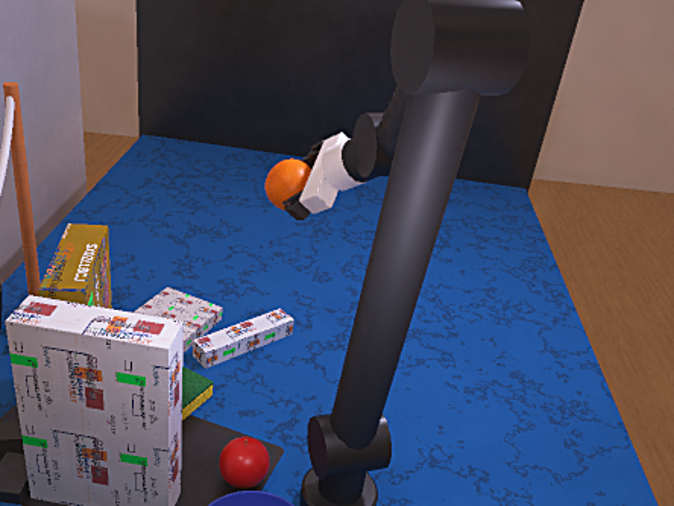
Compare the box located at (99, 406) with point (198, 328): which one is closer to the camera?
The box located at (99, 406)
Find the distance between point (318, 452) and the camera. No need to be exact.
894 millimeters
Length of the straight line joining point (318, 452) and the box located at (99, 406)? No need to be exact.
281 millimeters
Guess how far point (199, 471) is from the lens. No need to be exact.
989 millimeters
